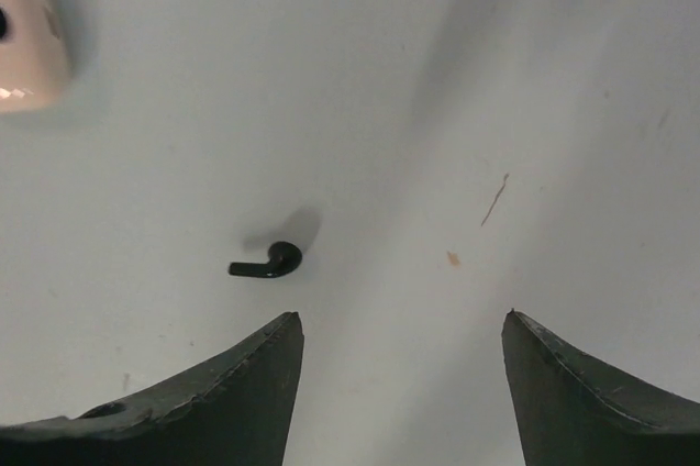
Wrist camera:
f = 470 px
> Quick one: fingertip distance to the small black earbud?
Close to 7.4 cm.
